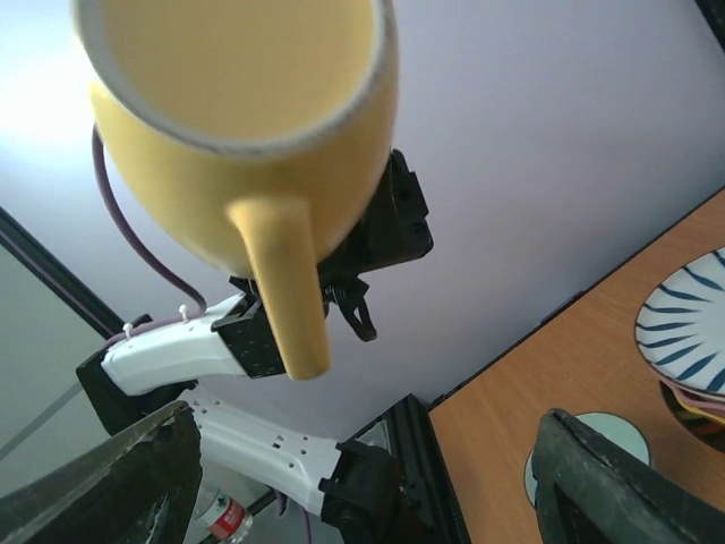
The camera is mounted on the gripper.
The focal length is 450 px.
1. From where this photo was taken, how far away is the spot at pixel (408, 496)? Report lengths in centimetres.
56.8
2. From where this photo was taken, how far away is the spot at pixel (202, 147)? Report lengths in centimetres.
7.8
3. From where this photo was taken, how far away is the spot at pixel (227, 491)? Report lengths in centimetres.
84.3
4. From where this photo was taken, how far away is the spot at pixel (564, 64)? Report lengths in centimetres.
66.2
